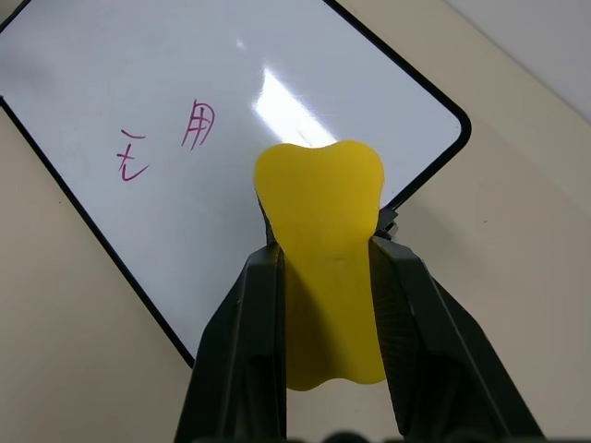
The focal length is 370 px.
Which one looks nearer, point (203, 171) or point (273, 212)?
point (273, 212)

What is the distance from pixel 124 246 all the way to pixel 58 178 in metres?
0.07

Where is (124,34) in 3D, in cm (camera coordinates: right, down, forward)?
(-10.6, -11.9, 23.0)

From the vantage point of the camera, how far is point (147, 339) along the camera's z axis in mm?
214

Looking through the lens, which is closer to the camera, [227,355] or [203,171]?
[227,355]

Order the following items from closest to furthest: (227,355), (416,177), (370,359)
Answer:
(227,355)
(370,359)
(416,177)

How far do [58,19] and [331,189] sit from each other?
0.821 ft

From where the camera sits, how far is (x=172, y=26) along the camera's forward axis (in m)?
0.22

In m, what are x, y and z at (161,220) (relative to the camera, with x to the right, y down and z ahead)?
(-0.078, -0.001, 0.218)

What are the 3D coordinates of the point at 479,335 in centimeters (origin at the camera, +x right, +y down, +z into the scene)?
(3.4, 2.1, 6.5)

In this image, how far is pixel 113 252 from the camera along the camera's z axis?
0.22m

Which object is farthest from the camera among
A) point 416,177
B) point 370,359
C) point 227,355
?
point 416,177

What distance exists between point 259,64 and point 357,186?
0.469ft

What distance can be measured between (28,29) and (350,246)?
278 millimetres

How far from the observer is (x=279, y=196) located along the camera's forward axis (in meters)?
0.10

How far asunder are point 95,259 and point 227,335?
0.19 metres

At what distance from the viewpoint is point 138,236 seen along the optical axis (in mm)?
220

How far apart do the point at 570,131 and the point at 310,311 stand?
0.894 ft

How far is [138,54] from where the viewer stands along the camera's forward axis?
0.23 meters

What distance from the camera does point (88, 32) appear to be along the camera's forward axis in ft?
0.77

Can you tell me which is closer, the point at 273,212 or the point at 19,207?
the point at 273,212

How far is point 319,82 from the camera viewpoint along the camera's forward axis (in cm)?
20.5

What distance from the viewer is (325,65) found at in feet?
0.67
